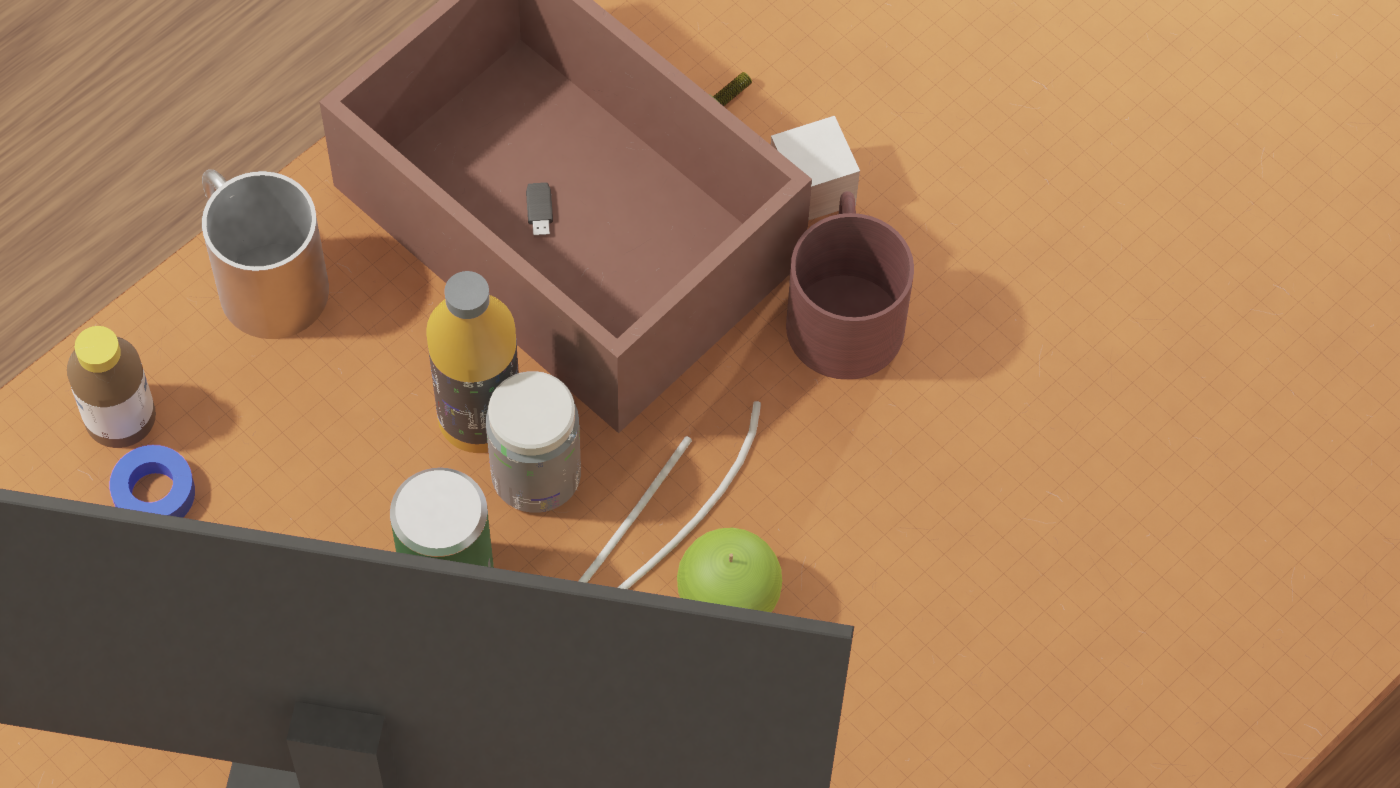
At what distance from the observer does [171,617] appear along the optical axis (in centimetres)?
183.4

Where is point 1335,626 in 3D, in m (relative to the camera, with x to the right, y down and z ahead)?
(0.451, 0.165, 2.256)

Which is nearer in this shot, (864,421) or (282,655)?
(282,655)

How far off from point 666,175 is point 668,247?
6.2 centimetres

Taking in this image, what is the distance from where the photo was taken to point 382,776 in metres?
1.947

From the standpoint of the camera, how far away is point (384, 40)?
134.16 inches

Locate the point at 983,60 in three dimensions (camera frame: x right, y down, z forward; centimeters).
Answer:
(22.0, -25.8, 246.4)

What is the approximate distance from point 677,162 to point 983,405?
0.981ft

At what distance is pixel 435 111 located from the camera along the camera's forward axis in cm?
243.0

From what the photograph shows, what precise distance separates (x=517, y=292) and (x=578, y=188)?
0.165 m

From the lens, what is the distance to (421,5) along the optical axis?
3.428 meters

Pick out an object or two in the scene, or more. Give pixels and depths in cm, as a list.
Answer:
- bottle [110, 388]: 223.1 cm

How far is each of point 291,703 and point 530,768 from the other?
153 mm

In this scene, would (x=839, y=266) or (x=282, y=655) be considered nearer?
(x=282, y=655)

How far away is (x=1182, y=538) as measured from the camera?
89.95 inches

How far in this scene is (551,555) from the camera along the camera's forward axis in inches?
89.41

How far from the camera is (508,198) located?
2399 mm

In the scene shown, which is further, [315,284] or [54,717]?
[315,284]
